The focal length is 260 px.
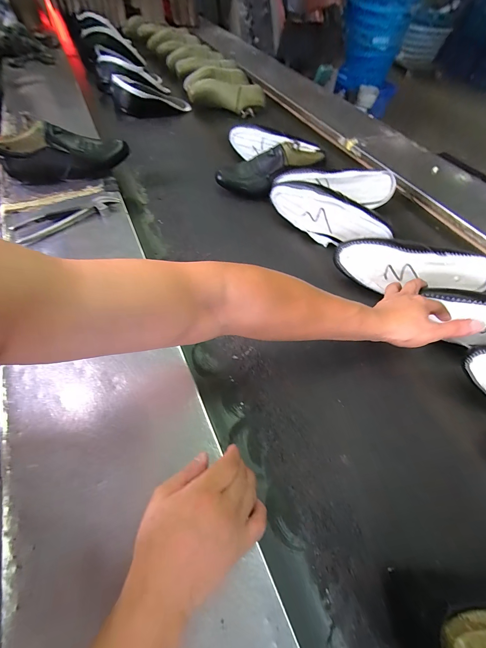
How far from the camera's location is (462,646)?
192mm

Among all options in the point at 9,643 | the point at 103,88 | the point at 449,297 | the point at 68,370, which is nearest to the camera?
the point at 9,643

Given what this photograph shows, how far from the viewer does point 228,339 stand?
0.44 m

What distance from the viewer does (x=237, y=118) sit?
3.065 ft

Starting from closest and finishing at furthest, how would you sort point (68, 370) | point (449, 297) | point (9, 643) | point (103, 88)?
point (9, 643)
point (68, 370)
point (449, 297)
point (103, 88)

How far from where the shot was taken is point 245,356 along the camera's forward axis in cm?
42.1

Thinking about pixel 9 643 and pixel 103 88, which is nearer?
pixel 9 643

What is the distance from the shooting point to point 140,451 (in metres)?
0.30

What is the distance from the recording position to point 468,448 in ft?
1.13

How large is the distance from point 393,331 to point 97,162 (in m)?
0.72

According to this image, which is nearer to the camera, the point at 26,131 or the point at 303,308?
the point at 303,308

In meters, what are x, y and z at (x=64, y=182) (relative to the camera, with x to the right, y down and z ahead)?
(-0.406, -0.319, 0.608)

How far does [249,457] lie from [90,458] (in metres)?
0.19

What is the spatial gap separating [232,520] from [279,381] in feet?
0.65

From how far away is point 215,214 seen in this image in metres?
0.66

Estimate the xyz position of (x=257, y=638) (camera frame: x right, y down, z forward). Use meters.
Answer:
(0.013, 0.277, 0.222)

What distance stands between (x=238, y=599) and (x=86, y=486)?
7.52 inches

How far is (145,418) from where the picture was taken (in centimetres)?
32.6

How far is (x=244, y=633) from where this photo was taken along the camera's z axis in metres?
0.22

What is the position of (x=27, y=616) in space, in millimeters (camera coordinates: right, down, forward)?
(-193, 262, 228)

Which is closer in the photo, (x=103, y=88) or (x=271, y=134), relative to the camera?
(x=271, y=134)

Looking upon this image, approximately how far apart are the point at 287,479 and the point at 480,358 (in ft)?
1.04

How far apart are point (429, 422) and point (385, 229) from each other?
35.9 centimetres
